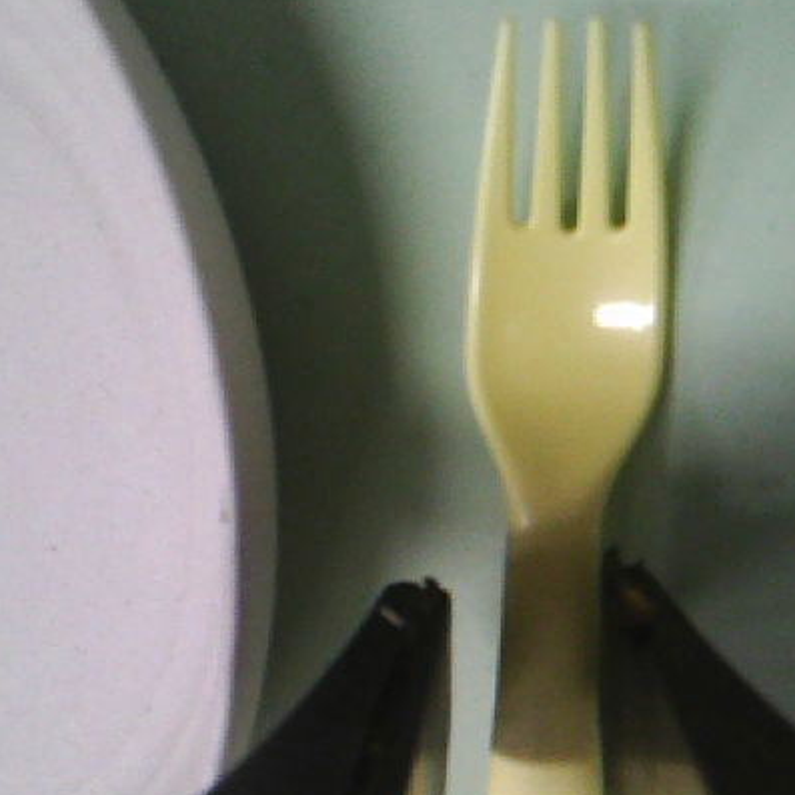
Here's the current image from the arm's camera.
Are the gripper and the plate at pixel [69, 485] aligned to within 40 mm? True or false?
False.
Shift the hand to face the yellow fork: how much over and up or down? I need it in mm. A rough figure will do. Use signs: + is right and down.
(5, -33)
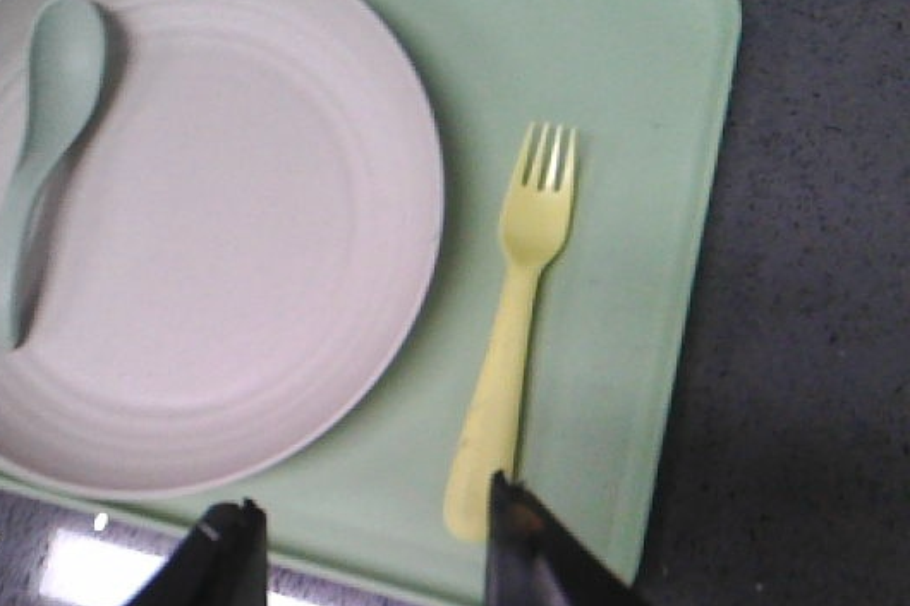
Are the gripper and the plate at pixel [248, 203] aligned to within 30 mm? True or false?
False.
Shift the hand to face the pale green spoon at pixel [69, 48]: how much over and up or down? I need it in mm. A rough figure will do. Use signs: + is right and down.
(-123, -56)
